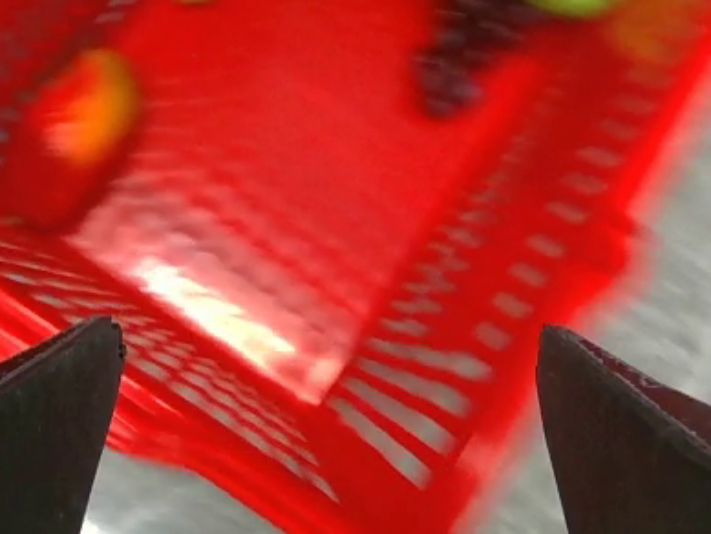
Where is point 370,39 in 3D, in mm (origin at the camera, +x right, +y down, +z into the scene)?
(11, -163, 509)

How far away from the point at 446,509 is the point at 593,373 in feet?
0.47

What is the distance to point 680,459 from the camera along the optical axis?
0.275ft

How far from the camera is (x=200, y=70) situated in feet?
1.59

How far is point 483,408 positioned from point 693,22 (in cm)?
20.4

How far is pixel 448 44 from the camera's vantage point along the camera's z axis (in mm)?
484

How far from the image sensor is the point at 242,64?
1.609ft

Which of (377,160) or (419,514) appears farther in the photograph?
(377,160)

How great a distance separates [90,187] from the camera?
43.2 cm

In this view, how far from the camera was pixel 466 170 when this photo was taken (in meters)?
0.50

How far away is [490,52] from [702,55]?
0.715ft

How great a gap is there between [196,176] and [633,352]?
0.33m

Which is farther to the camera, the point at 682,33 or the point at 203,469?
the point at 682,33

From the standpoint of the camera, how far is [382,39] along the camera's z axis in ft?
1.67

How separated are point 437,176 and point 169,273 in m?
0.20

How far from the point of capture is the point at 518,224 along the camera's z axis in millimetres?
362

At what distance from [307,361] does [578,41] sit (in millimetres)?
288

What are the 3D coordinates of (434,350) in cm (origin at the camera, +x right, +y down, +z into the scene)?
(3.8, 4.0, 34.7)

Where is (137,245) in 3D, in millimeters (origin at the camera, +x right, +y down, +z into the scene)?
(-140, -14, 462)

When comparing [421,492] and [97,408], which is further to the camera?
[421,492]

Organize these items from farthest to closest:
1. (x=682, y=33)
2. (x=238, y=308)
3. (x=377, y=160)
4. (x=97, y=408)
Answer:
(x=377, y=160) → (x=238, y=308) → (x=682, y=33) → (x=97, y=408)

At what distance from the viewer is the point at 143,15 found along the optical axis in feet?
1.56

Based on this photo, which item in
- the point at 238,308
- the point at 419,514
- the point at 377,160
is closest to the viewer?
the point at 419,514
